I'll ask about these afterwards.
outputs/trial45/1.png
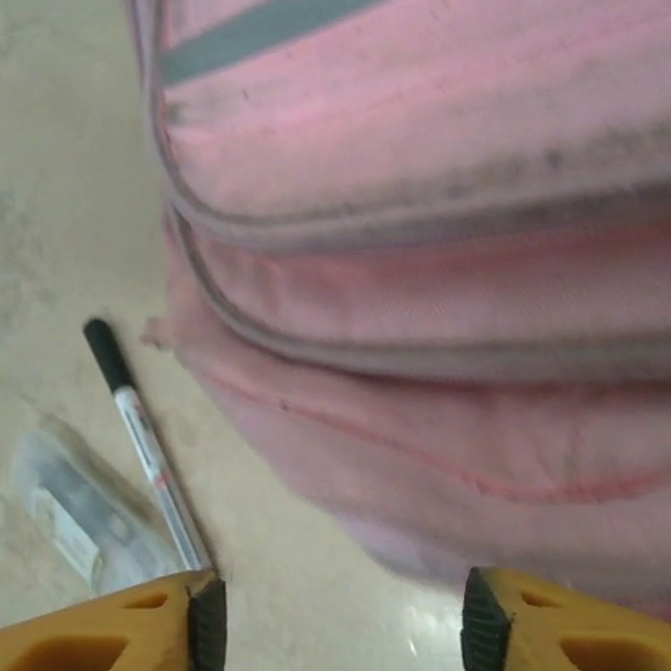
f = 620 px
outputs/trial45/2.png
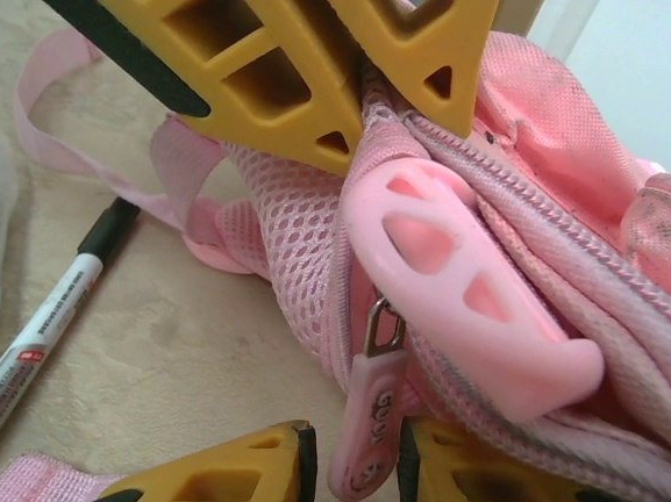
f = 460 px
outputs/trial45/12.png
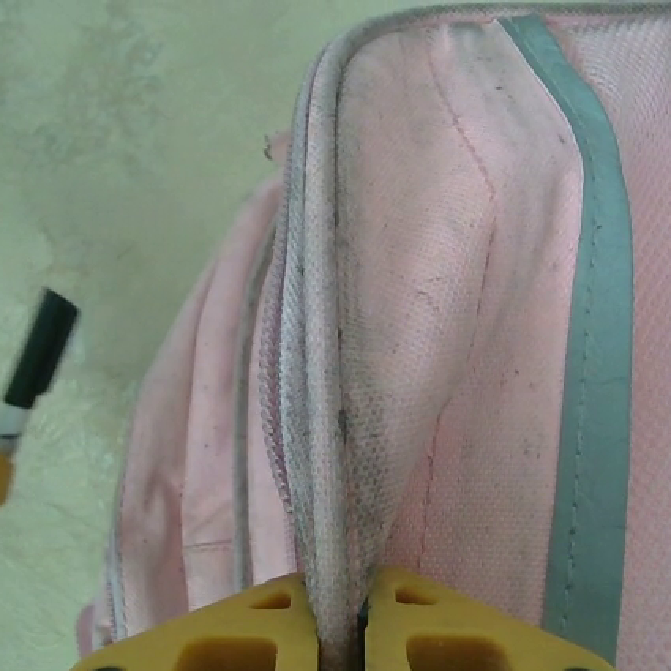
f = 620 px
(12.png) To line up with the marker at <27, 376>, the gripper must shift left.
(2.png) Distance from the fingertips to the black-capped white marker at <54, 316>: 5 inches.
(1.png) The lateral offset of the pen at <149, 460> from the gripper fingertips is 4 inches left.
